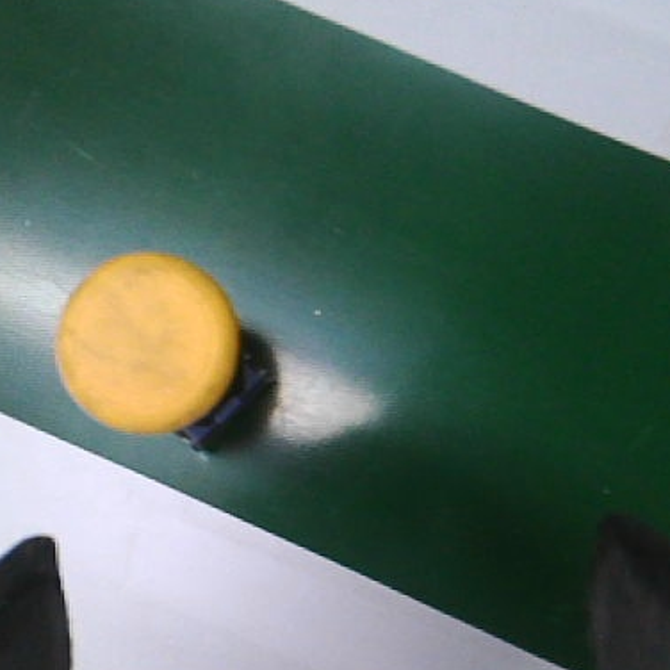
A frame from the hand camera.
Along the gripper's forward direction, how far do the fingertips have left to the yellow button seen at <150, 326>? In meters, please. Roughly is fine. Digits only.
0.06
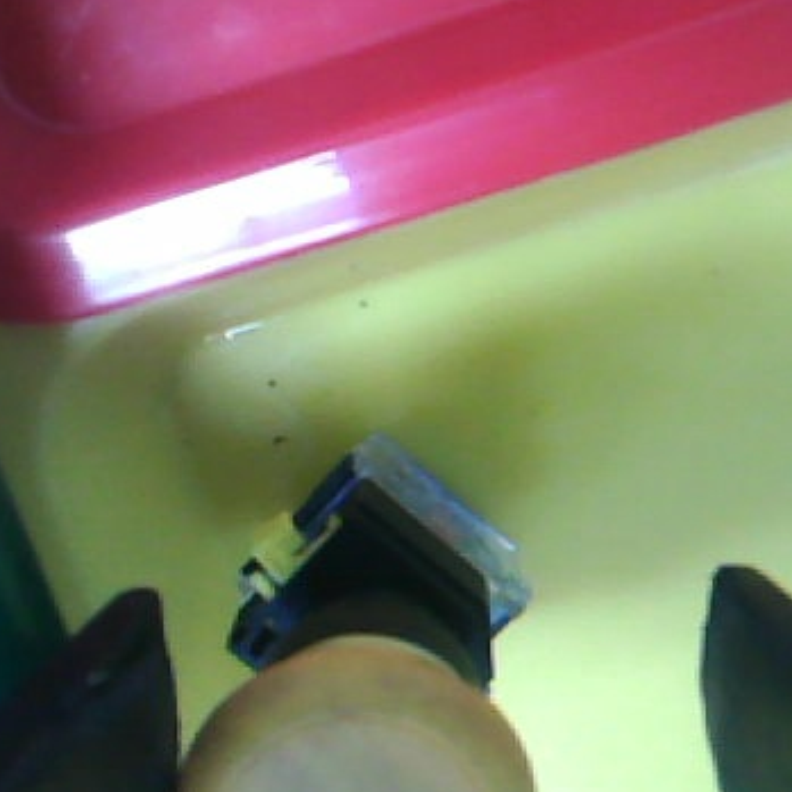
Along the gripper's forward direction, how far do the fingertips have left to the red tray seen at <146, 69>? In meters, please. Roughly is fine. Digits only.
0.08
